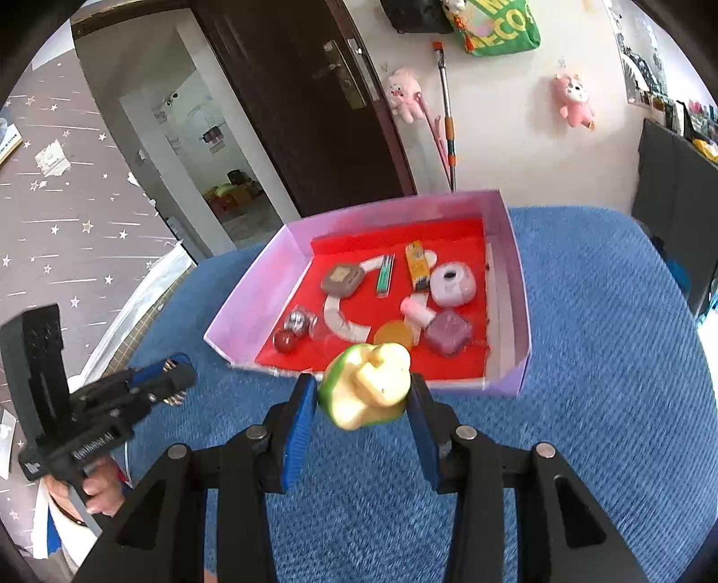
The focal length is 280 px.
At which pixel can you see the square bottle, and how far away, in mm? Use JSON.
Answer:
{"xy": [448, 332], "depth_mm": 229}

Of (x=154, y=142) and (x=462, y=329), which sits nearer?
(x=462, y=329)

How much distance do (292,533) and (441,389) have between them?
175mm

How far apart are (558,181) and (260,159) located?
155.6cm

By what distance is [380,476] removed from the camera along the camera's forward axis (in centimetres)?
18.7

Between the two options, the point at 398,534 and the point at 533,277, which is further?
the point at 533,277

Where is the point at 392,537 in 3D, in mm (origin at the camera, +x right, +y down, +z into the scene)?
(23, 164, 148)

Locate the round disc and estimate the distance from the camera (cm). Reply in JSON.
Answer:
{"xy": [394, 334], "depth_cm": 25.5}

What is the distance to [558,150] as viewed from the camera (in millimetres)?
810

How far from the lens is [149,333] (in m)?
0.526

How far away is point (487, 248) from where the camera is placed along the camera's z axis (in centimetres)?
30.0

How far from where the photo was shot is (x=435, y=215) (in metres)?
0.322

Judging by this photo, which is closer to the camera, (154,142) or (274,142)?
(274,142)

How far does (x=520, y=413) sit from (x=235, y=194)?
176.00 inches

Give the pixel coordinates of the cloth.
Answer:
(605,358)

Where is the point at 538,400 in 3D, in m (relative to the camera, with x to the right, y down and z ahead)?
(0.142, 0.071, 0.177)

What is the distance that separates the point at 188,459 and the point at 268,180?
1.687 metres

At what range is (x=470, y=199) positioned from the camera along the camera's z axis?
0.952ft

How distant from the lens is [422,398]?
0.099 meters

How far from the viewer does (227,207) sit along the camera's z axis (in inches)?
150.88
